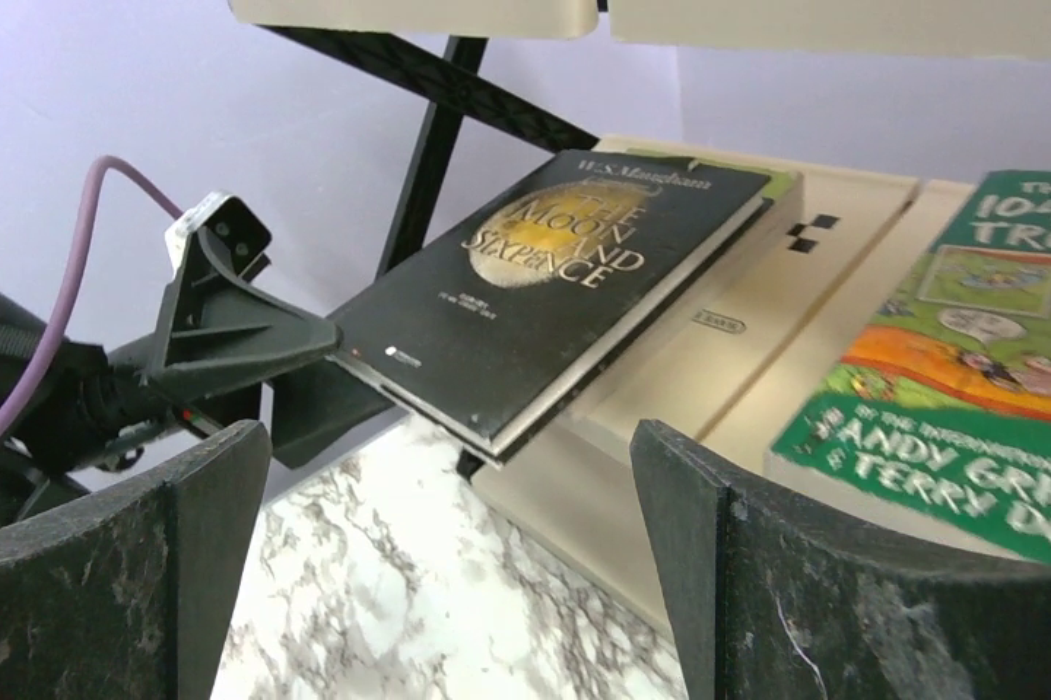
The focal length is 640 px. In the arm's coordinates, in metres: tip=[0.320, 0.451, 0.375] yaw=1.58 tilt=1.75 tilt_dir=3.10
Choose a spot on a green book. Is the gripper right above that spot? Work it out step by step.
Green book: at (936, 436)
Going straight down, the gripper lands at: (521, 602)
Gap right in the picture ≈ 0.137 m
Gap up in the picture ≈ 0.030 m
Picture right, in the arm's axes = (cos(yaw), sin(yaw)) = (cos(1.58), sin(1.58)) = (-0.009, 1.000)
Picture up, in the arm's axes = (-sin(yaw), cos(yaw)) = (-1.000, -0.009)
Move = gap right × picture right + gap up × picture up = 0.137 × (-0.009, 1.000) + 0.030 × (-1.000, -0.009) = (-0.031, 0.137) m
New position = tip + move = (0.320, 0.451) + (-0.031, 0.137) = (0.289, 0.588) m
Distance to move = √((-0.031)² + 0.137²) = 0.140 m
Lined up (within 0.02 m)? 0.140 ≥ 0.02, so no
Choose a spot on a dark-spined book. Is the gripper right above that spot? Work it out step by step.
Dark-spined book: at (494, 321)
Going straight down, the gripper lands at: (521, 602)
Gap right in the picture ≈ -0.003 m
Gap up in the picture ≈ 0.144 m
Picture right, in the arm's axes = (cos(yaw), sin(yaw)) = (cos(1.58), sin(1.58)) = (-0.009, 1.000)
Picture up, in the arm's axes = (-sin(yaw), cos(yaw)) = (-1.000, -0.009)
Move = gap right × picture right + gap up × picture up = -0.003 × (-0.009, 1.000) + 0.144 × (-1.000, -0.009) = (-0.144, -0.004) m
New position = tip + move = (0.320, 0.451) + (-0.144, -0.004) = (0.176, 0.447) m
Distance to move = √((-0.144)² + (-0.004)²) = 0.144 m
Lined up (within 0.02 m)? 0.144 ≥ 0.02, so no
